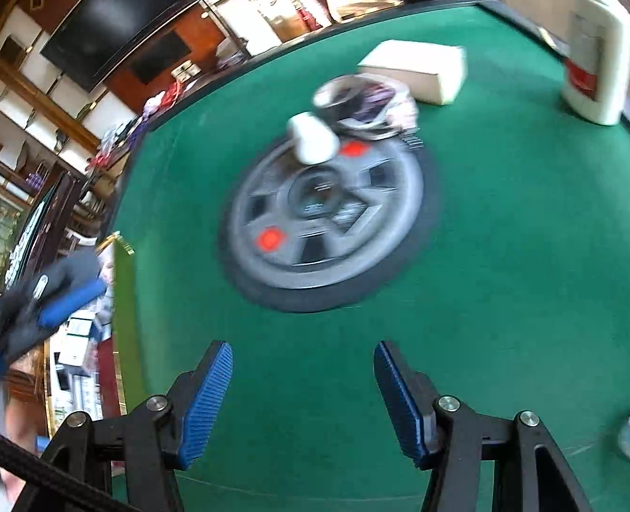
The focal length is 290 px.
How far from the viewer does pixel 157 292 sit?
1.075ft

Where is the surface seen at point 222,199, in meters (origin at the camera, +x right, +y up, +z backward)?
(-0.114, 0.071, -0.348)

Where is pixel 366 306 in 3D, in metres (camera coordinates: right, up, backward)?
(0.039, -0.038, -0.219)

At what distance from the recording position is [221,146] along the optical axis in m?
0.409

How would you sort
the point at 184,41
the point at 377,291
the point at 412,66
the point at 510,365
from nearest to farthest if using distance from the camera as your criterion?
the point at 510,365, the point at 377,291, the point at 412,66, the point at 184,41

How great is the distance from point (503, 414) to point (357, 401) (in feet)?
0.348

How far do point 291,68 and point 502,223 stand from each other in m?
0.433

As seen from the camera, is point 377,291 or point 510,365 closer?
point 510,365

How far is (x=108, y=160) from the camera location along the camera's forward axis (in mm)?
1950

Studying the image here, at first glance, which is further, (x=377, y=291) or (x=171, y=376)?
(x=171, y=376)

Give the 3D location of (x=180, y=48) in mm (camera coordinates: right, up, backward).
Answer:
(-947, 1539, -1580)

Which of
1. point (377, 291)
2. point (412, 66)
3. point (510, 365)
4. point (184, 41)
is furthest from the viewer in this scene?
point (184, 41)

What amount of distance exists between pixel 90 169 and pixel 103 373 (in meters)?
2.489

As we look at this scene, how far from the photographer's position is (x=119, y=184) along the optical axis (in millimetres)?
549

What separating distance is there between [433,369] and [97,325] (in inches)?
14.79

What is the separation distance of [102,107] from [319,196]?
2.658m

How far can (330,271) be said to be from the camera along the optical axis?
244 mm

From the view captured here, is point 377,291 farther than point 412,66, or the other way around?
point 412,66

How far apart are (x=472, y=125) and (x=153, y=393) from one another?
0.444m

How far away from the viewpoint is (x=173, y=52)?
62.75 inches

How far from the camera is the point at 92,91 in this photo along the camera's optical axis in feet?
5.322

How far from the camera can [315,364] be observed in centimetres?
21.5

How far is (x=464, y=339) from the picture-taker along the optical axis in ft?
0.586
